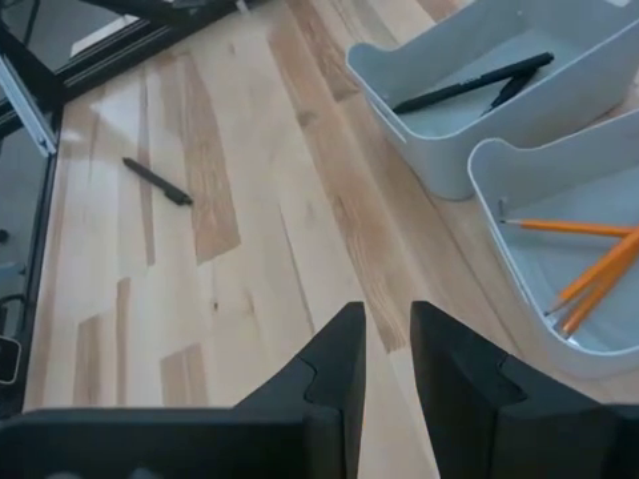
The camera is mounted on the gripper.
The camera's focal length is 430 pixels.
From where the camera is, is the surface at column 242, row 137 the more distant one compared to the surface at column 594, row 194? Return a boolean.
=> True
I'd like the distance from the camera to the surface at column 76, row 96. A rough figure will do.
=> 669 mm
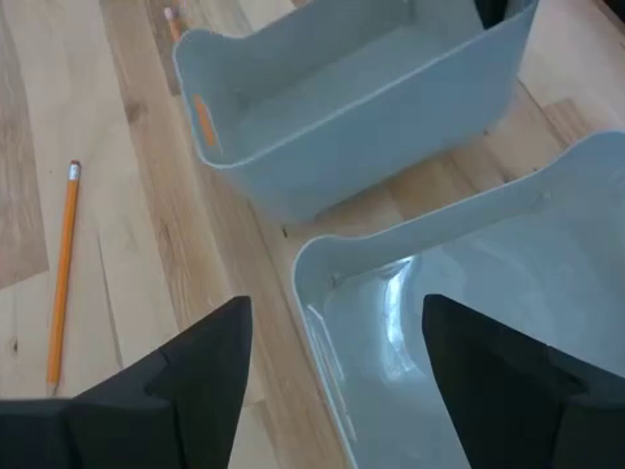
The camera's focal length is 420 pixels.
From where the camera is, is the surface at column 319, row 391 the more distant one compared to the surface at column 587, row 121? Return a boolean.
=> False
I'd like the distance from the camera to the surface at column 162, row 242. A rough figure will do.
=> 316 mm
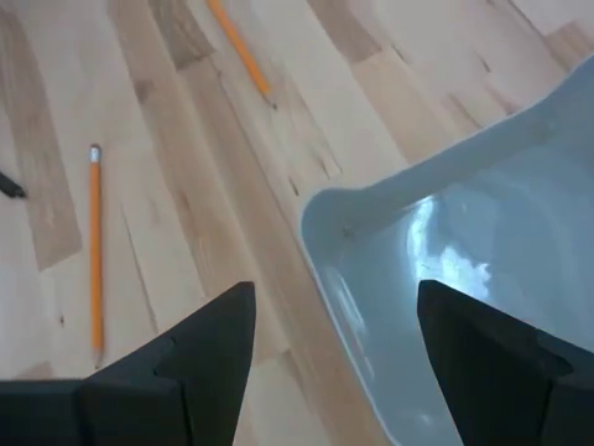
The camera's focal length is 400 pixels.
I'd like the distance from the camera to the surface at column 391, row 110. A rough figure will do.
=> 305 mm
